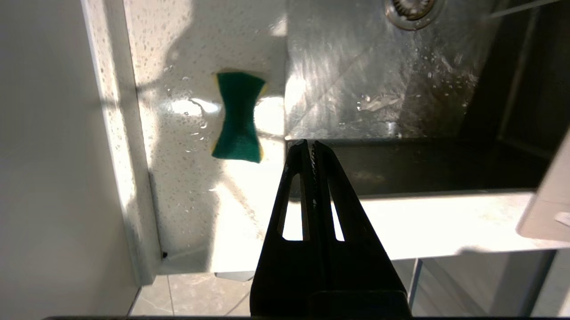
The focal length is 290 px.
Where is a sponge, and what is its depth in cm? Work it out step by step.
Location: (236, 147)
Edge pixels: (236, 159), (241, 72)
Apparent size = √((241 - 236)² + (159 - 72)²) = 87 px
Physical size ≈ 10.0 cm
Distance = focal length · physical size / apparent size = 290 · 10.0 / 87 = 33.3 cm
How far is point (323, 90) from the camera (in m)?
0.56
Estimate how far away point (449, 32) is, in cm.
55.7
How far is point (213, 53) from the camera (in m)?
0.31
